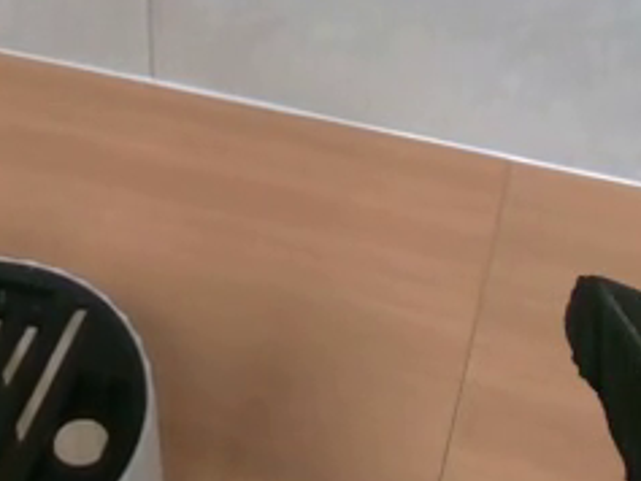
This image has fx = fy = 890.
point 79,355 z distance from camera:
0.33 m
distance from camera to point 201,139:
0.76 m
point 315,444 camera depth:
0.56 m
depth at point 160,58:
0.79 m
depth of point 569,163:
0.74 m
